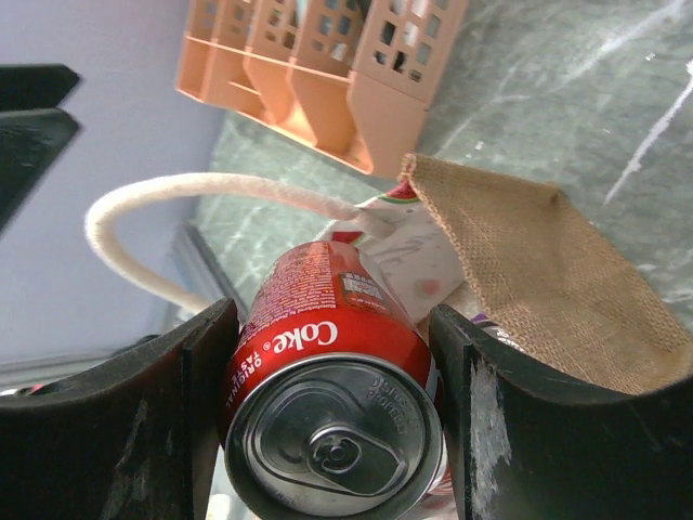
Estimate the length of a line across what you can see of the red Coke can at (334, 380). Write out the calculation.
Actual span ≈ 5.4 cm
Edges: (223, 380), (436, 380)
Span in the image = 436 - 223 = 213 px
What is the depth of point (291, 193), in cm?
19.0
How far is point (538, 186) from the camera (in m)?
0.261
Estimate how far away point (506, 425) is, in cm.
7.6
